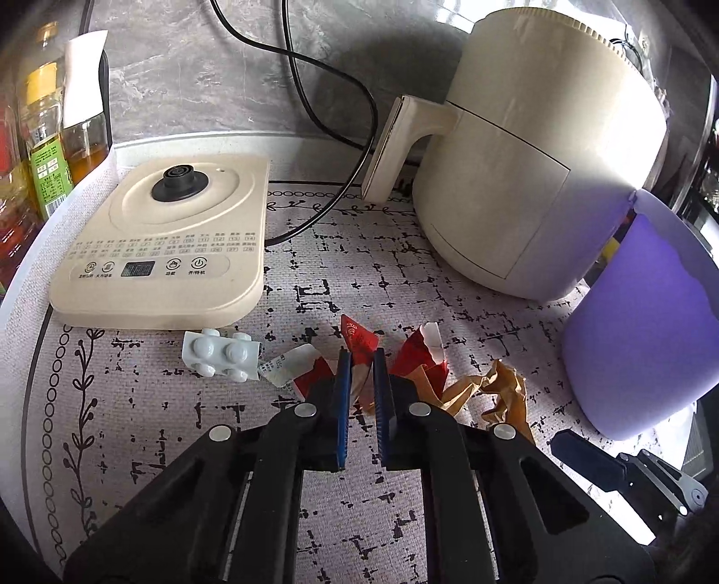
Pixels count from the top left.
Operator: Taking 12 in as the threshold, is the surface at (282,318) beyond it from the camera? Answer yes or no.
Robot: no
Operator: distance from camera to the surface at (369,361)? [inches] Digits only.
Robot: 5.1
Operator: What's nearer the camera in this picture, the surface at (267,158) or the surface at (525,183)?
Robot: surface at (525,183)
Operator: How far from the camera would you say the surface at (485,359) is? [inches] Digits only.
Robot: 7.3
